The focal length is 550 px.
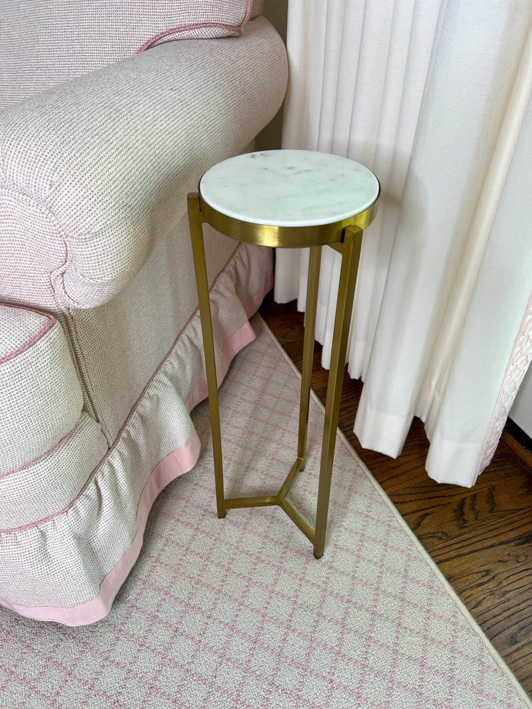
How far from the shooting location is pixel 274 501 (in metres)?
1.03

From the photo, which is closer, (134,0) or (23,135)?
(23,135)

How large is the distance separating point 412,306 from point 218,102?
0.45 m

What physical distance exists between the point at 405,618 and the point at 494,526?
0.27m

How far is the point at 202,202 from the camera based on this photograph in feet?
2.21

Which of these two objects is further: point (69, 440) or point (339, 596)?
point (339, 596)

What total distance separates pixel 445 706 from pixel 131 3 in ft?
3.97

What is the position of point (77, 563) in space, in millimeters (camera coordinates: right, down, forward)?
(-272, 300, 792)

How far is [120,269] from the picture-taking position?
65cm

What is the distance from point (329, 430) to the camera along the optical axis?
2.64ft

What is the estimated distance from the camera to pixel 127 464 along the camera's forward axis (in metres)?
0.90

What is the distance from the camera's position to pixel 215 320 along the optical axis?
1.25 metres

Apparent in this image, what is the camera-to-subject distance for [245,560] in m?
0.98

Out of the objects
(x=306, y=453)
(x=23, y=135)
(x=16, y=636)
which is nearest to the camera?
(x=23, y=135)

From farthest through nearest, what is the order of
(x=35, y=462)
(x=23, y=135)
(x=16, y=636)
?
(x=16, y=636) → (x=35, y=462) → (x=23, y=135)

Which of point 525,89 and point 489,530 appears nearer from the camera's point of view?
point 525,89

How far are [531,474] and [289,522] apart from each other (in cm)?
51

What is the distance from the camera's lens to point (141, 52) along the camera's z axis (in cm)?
91

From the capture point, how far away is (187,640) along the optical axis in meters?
0.87

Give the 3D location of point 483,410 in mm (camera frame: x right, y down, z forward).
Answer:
(373, 97, 946)

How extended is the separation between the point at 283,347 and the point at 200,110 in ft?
2.39

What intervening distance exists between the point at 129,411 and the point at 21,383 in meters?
0.29

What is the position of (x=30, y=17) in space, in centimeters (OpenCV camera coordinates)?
(-44, -63, 102)
